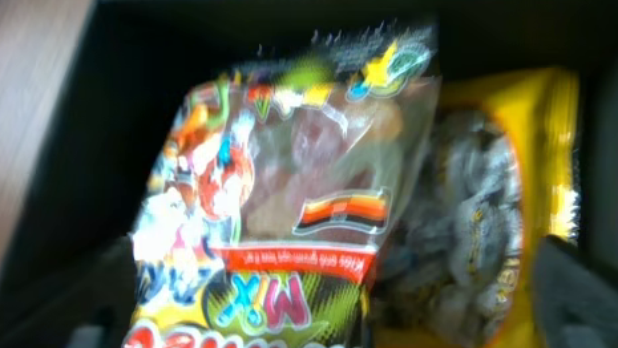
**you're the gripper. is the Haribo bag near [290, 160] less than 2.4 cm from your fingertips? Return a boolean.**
false

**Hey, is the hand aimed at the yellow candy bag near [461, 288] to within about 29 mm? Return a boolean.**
false

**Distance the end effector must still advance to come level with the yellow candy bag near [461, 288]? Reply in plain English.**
Looking down the gripper's axis, the fingertips are behind the yellow candy bag near [461, 288] by 3.0 cm.

